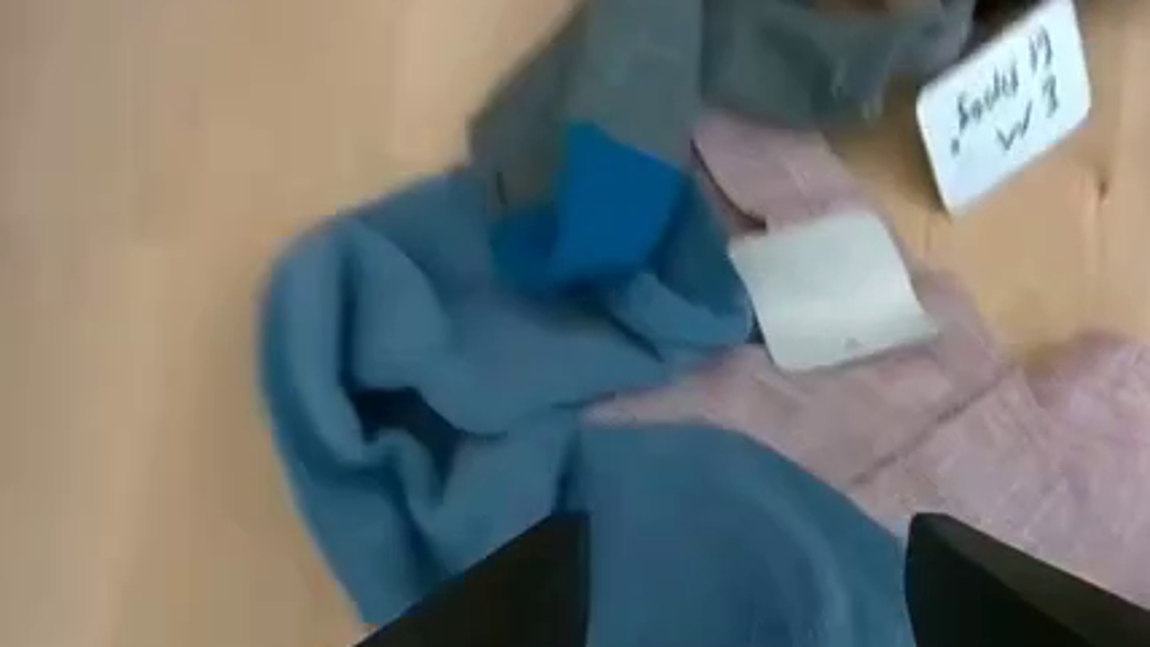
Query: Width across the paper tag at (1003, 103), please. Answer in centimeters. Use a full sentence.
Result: To grasp the paper tag at (1003, 103), the gripper must open about 4.9cm.
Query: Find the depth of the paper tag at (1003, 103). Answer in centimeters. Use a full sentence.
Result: The camera is separated from the paper tag at (1003, 103) by 22.1cm.
